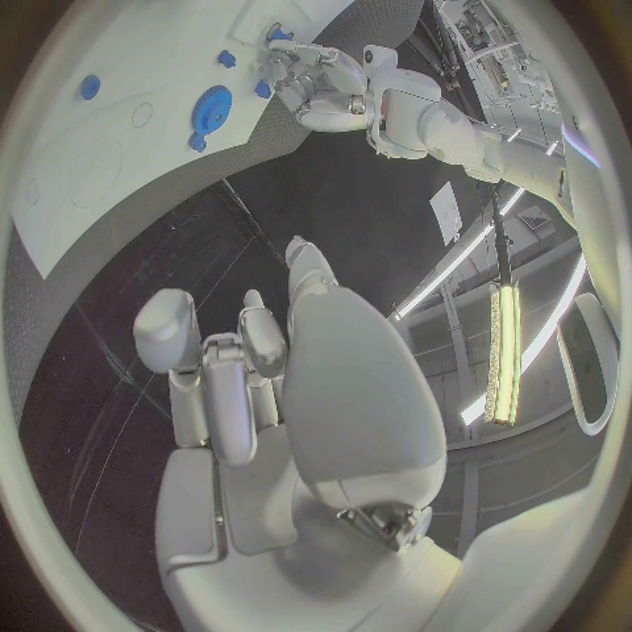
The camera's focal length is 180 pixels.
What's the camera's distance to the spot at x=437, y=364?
about 245.1 cm
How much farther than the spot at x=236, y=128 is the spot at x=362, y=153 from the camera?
about 58.1 cm
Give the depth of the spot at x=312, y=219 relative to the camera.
about 100.3 cm
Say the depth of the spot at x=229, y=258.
about 84.3 cm
